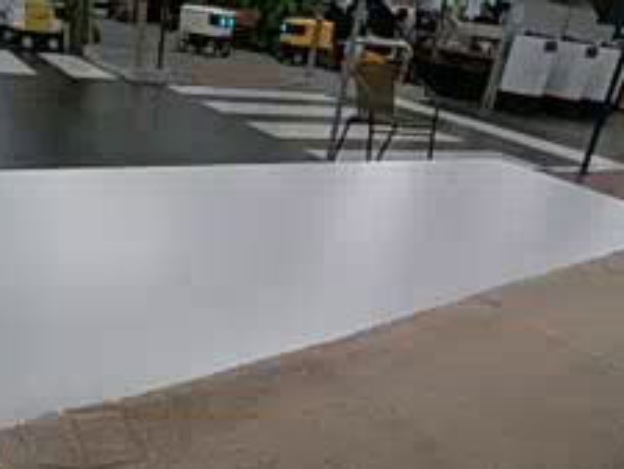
Operator: Which is the more distant of the spot at (173, 381) and the spot at (594, 206)?
Robot: spot at (594, 206)
Operator: Guess how far the spot at (95, 292) is from the lens. [centimetres] Number only.
Robot: 42.8
Operator: The spot at (561, 15) or the spot at (220, 234), farther from camera?
Robot: spot at (561, 15)
Operator: Distance of the spot at (273, 4) from the lens (centimetres)? Number only.
Robot: 706.5
Operator: Need depth of the spot at (461, 290) from the camera. [centimetres] Number only.
Robot: 57.2
